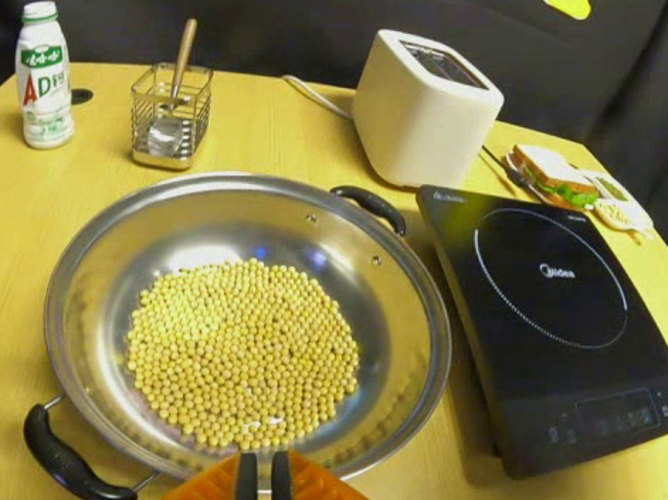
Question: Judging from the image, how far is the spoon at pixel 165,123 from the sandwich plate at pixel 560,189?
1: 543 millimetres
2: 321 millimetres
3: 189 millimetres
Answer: 1

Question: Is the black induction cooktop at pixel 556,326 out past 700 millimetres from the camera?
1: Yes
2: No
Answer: 2

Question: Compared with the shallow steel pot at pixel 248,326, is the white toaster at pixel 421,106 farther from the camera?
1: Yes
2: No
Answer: 1

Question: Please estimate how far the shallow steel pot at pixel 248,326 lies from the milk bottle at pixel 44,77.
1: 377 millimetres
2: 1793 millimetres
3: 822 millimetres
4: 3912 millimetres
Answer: 1

